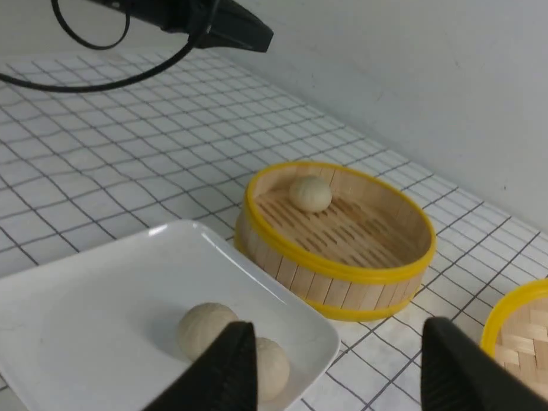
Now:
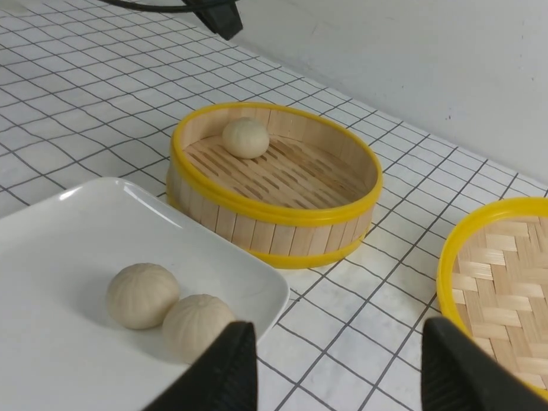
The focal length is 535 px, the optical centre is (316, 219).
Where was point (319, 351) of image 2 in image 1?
[363, 404]
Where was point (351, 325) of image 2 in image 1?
[395, 382]
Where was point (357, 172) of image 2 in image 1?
[411, 234]
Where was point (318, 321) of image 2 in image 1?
[363, 375]
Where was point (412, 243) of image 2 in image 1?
[459, 308]
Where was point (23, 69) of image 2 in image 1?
[117, 114]
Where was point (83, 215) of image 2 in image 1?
[161, 252]
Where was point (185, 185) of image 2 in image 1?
[253, 234]
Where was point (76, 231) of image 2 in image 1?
[153, 267]
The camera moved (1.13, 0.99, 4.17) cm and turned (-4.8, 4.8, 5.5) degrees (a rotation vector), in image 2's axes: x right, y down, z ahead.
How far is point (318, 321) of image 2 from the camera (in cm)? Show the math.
In image 1: (363, 375)
Lens distortion: small
Corrected for the turn = (363, 375) rotated by (4.8, -4.8, -5.5) degrees = (330, 324)
Disparity in x = 330 − 318 = 12 px
Pixels from centre = 330 − 316 = 14 px
Depth = (focal length × move right − pixels from centre × move ahead) / disparity = (535 × 1.13 − 14 × 4.17) / 12 = (604.55 − 58.38) / 12 = 546.17 / 12 = 45.5 cm
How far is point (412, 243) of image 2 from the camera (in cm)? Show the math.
In image 1: (459, 308)
Lens distortion: small
Corrected for the turn = (459, 308) rotated by (4.8, -4.8, -5.5) degrees = (416, 250)
Disparity in y = 250 − 243 = 7 px, too small to triangulate
Depth by eye ≈ 58.6 cm
